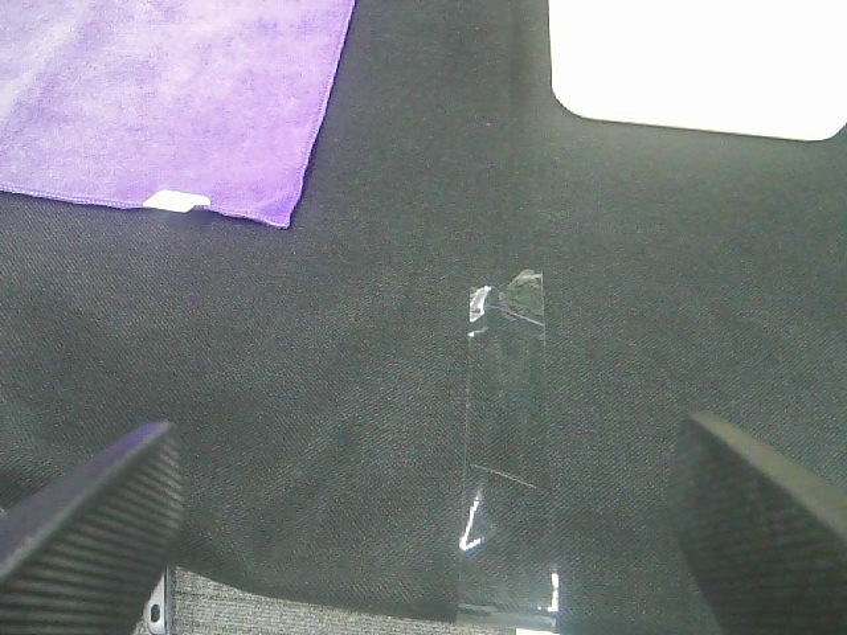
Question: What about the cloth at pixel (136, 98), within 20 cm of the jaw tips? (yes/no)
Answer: no

